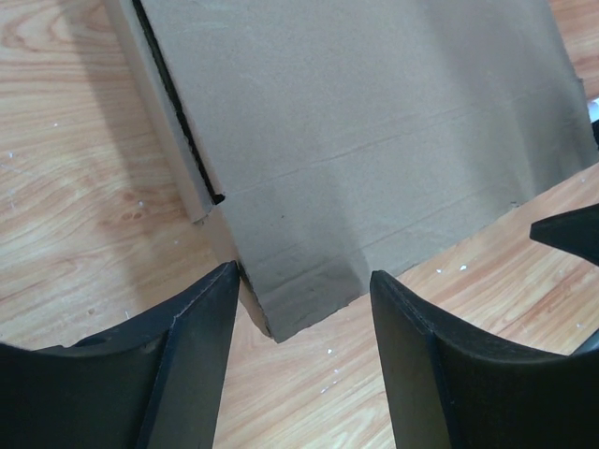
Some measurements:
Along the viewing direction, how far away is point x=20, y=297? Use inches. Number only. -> 7.0
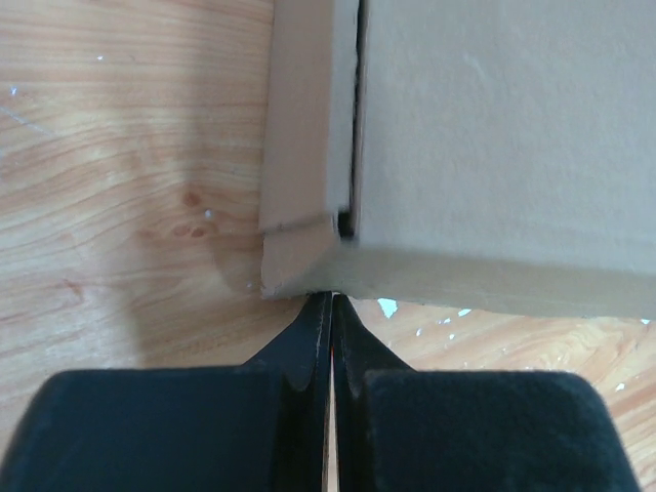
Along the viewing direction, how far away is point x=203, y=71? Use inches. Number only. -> 5.3
